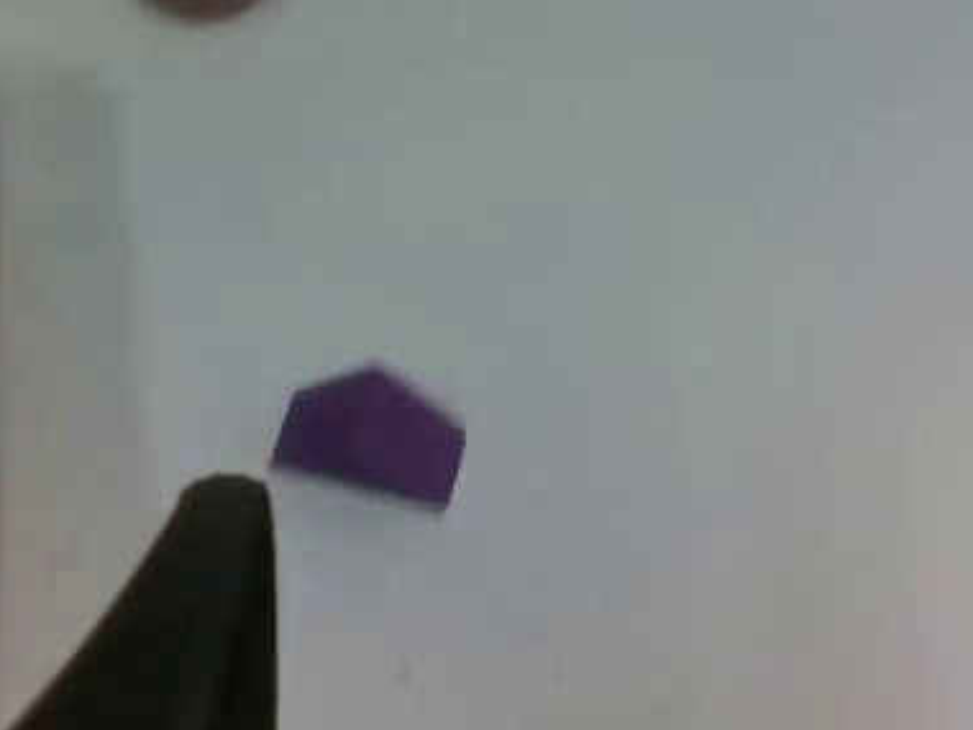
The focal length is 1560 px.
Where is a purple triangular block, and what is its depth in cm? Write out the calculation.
Position in the image: (372, 434)
Edge pixels: (289, 408), (462, 453)
Size in the image = √((462 − 289)² + (453 − 408)²) = 179 px
Physical size ≈ 5.7 cm
Distance from the camera = focal length × physical size ÷ size in the image = 1560 × 5.7 ÷ 179 = 49.7 cm
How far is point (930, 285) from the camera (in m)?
0.53
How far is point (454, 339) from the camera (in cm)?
52.4
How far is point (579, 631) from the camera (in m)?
0.46
